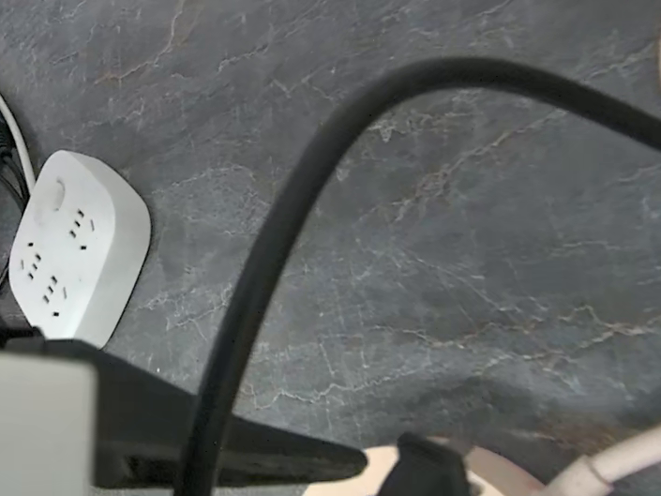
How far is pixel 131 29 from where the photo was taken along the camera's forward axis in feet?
1.25

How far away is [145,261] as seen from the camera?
34.7 cm

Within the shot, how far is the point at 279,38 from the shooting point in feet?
1.01

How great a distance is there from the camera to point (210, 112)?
0.33 meters

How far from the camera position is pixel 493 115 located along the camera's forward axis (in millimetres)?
248

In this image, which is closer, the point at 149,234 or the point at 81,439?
the point at 81,439

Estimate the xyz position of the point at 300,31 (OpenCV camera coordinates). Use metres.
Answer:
(-0.016, -0.099, 0.303)

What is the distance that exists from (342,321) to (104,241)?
0.455 feet

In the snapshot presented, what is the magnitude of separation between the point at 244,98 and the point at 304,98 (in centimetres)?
3.9

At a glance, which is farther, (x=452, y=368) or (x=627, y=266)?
(x=452, y=368)

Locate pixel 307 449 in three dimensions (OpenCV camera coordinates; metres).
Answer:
(-0.007, 0.043, 0.153)

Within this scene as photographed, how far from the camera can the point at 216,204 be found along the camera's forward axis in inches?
12.66

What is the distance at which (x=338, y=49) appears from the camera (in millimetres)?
290

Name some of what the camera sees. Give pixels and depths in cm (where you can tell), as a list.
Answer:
- white power strip [75, 245]: 34.0 cm
- black cord [432, 74]

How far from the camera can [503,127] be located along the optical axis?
0.804ft

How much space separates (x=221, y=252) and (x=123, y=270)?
0.205 feet

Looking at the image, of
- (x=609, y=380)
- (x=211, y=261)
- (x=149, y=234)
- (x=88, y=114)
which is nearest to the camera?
(x=609, y=380)
